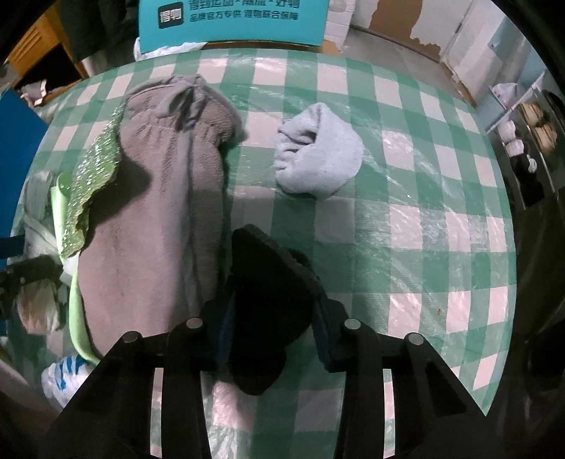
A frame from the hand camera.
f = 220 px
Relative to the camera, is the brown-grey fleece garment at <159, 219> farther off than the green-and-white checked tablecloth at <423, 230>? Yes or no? No
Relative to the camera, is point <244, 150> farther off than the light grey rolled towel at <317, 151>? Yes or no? Yes
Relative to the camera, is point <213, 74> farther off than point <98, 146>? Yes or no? Yes
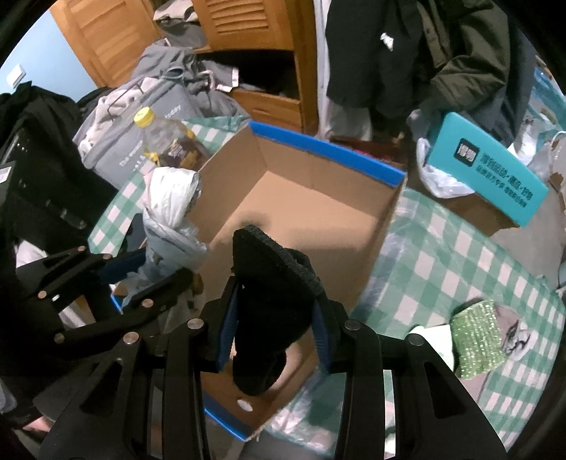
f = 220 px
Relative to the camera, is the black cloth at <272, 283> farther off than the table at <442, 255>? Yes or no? No
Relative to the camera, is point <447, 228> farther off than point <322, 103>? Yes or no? No
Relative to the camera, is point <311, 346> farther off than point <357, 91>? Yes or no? No
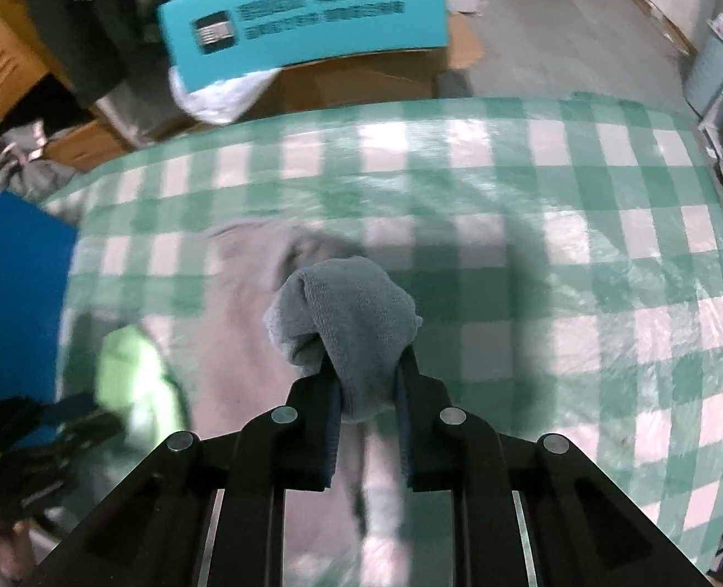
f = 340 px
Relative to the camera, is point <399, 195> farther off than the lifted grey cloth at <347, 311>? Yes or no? Yes
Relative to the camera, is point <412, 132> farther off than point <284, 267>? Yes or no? Yes
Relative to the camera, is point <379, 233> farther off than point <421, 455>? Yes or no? Yes
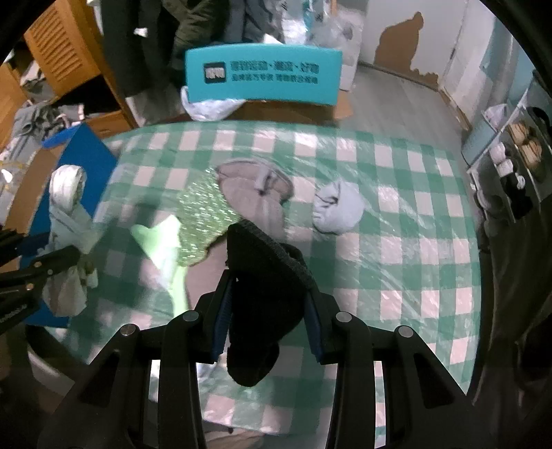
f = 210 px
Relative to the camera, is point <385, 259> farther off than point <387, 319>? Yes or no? Yes
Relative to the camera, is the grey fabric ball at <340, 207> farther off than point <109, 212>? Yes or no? No
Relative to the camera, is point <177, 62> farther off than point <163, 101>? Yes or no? No
